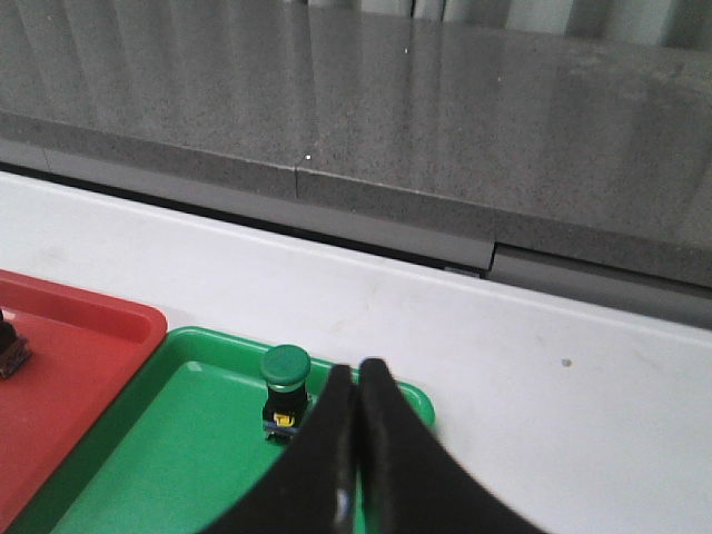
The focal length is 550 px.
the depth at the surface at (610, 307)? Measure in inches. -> 22.9 inches
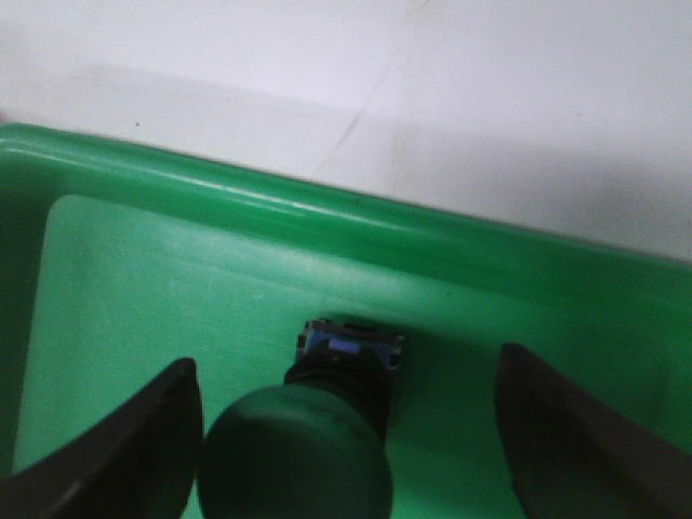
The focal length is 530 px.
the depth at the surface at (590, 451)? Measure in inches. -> 3.0 inches
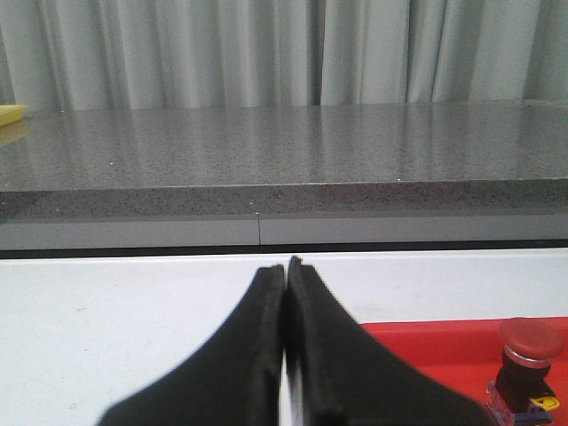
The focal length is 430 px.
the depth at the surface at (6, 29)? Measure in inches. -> 39.6 inches
